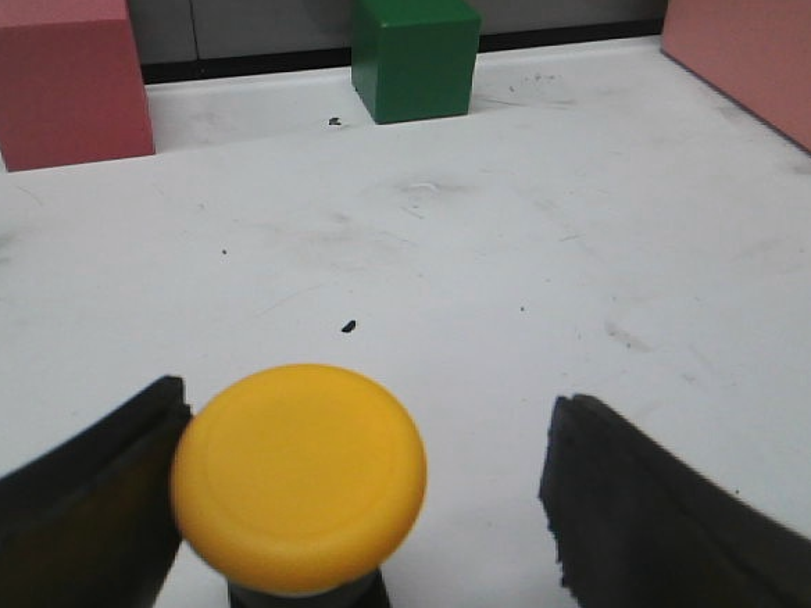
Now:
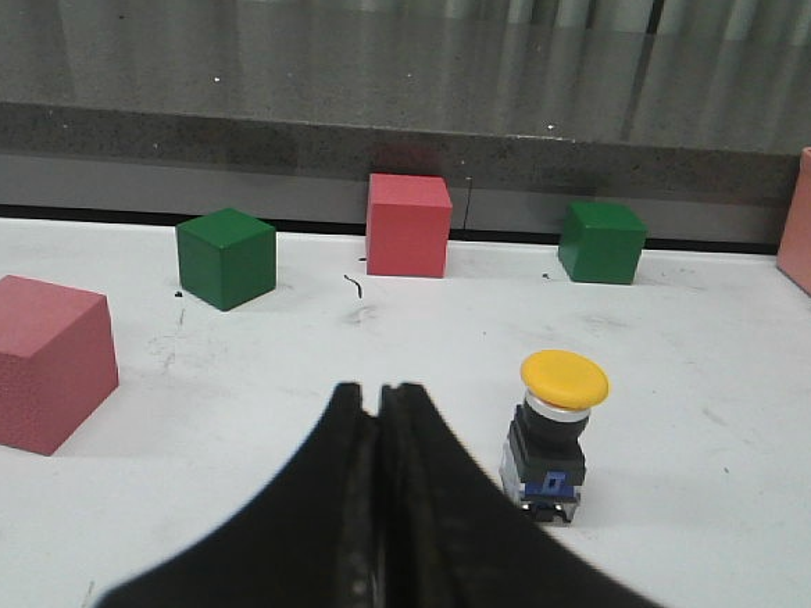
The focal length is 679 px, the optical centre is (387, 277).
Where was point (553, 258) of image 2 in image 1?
[346, 89]
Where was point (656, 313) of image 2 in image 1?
[509, 155]
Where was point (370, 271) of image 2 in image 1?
[10, 164]
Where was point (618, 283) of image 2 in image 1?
[448, 116]
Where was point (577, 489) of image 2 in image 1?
out of view
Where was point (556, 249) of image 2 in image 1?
[349, 72]
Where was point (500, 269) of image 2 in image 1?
[259, 122]
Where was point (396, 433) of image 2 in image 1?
on the gripper
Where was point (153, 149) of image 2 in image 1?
out of view
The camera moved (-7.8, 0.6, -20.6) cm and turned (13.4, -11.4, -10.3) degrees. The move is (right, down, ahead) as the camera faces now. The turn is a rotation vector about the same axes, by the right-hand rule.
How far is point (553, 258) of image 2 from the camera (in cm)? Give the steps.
Same point in image 1: (346, 89)
Lens distortion: small
With the camera's turn undone = (346, 89) rotated by (-13.4, 11.4, 10.3) degrees = (500, 259)
Disparity in x = 500 - 553 = -53 px
Pixels from centre = 500 - 387 = 113 px
Depth = (focal length × move right - pixels from centre × move ahead) / disparity = (679 × (-7.8) - 113 × (-20.6)) / (-53) = (-5296.2 - (-2327.8)) / (-53) = -2968.4 / (-53) = 56.0 cm
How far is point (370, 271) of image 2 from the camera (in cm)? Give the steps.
Same point in image 1: (10, 164)
Lens distortion: small
With the camera's turn undone = (10, 164) rotated by (-13.4, 11.4, 10.3) degrees = (186, 279)
Disparity in x = 186 - 370 = -184 px
Pixels from centre = 186 - 387 = -201 px
Depth = (focal length × move right - pixels from centre × move ahead) / disparity = (679 × (-7.8) - (-201) × (-20.6)) / (-184) = (-5296.2 - 4140.6) / (-184) = -9436.8 / (-184) = 51.3 cm
